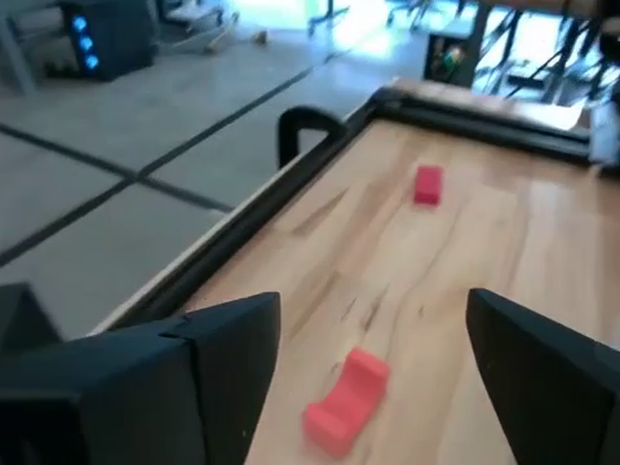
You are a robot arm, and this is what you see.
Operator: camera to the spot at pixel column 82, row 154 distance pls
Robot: I'd say 2.26 meters.
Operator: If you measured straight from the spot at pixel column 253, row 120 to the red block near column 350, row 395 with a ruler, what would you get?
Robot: Close to 2.43 meters.
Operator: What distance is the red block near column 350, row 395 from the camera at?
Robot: The camera is 0.28 meters from the red block near column 350, row 395.
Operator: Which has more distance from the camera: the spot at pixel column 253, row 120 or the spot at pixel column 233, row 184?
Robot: The spot at pixel column 253, row 120 sits farther back.
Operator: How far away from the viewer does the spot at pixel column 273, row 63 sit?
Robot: 3.28 meters or so.
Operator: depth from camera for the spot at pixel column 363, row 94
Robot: Somewhere near 2.81 meters.
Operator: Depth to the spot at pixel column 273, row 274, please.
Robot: Estimated at 0.39 meters.
